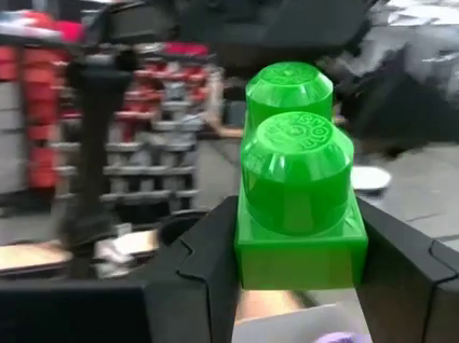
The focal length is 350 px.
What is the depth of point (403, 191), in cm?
367.0
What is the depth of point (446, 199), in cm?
357.1
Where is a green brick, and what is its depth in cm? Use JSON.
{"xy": [298, 208], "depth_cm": 7.7}
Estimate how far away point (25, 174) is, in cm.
242.3
